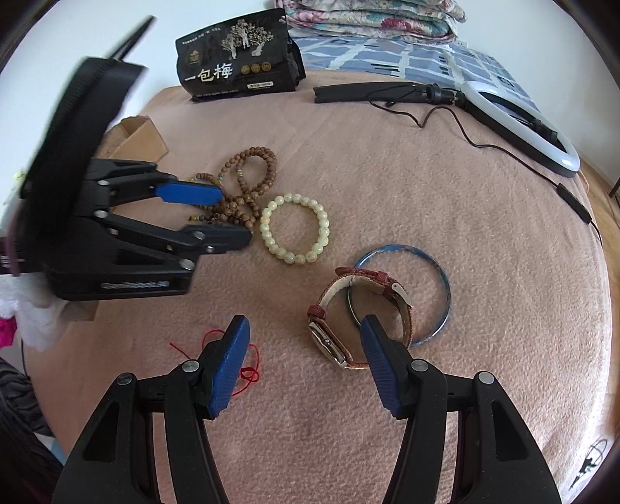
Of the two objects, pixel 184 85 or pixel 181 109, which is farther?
pixel 181 109

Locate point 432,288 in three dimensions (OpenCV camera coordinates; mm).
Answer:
(83, 20, 139)

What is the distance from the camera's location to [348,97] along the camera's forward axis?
0.268 metres

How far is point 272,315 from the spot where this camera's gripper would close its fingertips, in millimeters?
29

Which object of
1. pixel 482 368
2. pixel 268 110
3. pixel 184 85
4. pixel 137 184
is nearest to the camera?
pixel 482 368

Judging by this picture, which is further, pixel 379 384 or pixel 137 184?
pixel 137 184

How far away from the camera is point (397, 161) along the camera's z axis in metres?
0.201

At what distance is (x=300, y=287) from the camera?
0.508 feet

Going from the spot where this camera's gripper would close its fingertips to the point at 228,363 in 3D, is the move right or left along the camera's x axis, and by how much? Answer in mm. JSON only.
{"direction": "left", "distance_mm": 31}

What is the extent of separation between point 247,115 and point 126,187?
0.748 ft

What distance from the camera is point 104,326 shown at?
0.161 meters

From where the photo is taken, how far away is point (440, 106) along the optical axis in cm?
25.2

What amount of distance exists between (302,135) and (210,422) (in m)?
0.277

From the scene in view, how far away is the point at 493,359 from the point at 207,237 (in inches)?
7.81

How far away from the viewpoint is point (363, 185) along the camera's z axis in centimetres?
19.1

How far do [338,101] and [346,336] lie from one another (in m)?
0.298

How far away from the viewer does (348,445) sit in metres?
0.103

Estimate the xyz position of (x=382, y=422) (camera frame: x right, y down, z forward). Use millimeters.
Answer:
(44, 93, 107)

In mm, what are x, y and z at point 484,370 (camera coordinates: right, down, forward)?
(113, 70, 107)

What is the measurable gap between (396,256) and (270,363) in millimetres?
107

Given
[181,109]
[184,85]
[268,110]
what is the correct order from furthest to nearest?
[181,109] > [184,85] > [268,110]

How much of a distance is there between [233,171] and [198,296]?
133 mm

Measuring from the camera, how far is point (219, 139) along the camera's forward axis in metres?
0.267

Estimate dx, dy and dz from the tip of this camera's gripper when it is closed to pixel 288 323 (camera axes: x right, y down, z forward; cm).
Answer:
(-1.1, 0.4, 1.5)

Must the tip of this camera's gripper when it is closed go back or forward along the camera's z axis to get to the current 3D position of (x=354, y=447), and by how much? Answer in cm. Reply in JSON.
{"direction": "back", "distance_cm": 2.7}

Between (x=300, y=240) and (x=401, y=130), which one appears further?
(x=401, y=130)

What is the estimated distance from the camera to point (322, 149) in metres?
0.222
